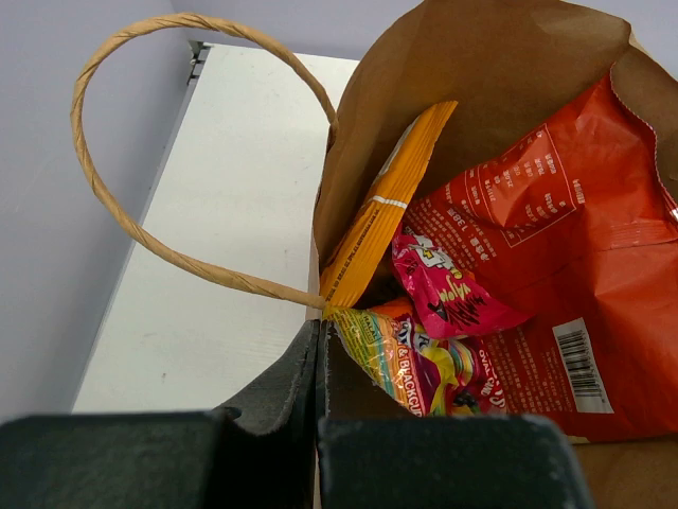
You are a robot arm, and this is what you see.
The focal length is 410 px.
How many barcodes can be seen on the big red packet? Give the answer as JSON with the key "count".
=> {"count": 1}
Distance of the spot at x=15, y=277 from the lens (millimeters)?
=> Around 356mm.
The orange-red chip bag located at x=551, y=244 — depth (millimeters)?
=> Around 232mm.
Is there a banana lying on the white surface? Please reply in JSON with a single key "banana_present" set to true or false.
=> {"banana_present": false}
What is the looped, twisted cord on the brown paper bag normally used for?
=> Carrying the bag
